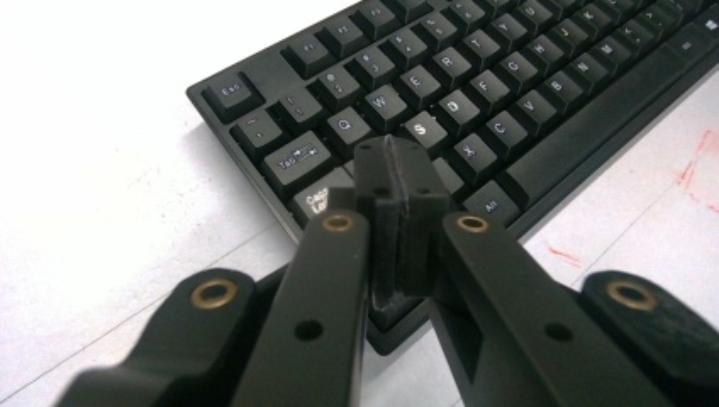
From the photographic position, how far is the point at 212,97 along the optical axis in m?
0.144

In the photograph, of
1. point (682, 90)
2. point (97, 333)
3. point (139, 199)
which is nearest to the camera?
point (97, 333)

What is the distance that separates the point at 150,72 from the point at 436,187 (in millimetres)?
157

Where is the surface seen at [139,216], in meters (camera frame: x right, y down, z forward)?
(-0.086, 0.005, 0.143)

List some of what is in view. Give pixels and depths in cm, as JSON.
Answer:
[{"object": "keys", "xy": [487, 87], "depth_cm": 15.6}]

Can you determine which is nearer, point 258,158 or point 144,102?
point 258,158

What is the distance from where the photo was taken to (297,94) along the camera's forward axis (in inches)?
5.78

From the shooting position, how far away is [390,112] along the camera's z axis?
14.6 centimetres

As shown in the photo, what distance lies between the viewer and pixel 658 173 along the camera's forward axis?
170mm

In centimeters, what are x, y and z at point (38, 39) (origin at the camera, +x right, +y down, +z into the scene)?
(-15.2, -7.8, 17.3)

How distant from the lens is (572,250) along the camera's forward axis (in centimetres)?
15.1

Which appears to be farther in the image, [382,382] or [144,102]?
[144,102]

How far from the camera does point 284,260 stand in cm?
14.0

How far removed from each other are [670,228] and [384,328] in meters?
0.136

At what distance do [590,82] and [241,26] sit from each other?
16.8 cm

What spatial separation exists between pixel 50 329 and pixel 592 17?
26.2 cm

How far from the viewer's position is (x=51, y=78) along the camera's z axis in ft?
0.542

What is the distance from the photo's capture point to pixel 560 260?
14.9 centimetres
